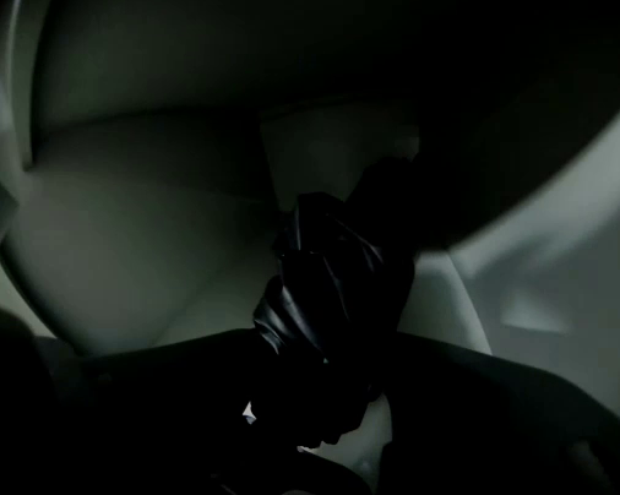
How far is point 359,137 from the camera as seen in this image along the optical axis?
258 millimetres

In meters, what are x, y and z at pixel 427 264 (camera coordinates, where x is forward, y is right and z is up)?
(0.162, 0.115, -0.017)

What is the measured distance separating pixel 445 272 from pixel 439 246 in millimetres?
41

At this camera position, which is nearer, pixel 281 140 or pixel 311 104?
pixel 311 104

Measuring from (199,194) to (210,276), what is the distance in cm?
10.2

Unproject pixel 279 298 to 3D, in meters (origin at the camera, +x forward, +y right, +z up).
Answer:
(0.083, -0.014, -0.023)

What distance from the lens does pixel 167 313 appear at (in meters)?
0.17

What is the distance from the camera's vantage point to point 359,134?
0.26m

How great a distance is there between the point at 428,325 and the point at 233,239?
0.25 meters

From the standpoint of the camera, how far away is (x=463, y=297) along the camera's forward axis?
11.9 cm

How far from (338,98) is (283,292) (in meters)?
0.30

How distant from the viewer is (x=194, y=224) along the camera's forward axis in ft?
0.66

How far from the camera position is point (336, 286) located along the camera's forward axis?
0.08 metres

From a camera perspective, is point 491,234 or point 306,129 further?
point 306,129

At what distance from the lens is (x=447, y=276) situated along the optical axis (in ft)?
0.46

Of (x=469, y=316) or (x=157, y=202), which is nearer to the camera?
(x=469, y=316)

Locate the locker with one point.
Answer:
(117, 254)

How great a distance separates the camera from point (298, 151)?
30.3 cm
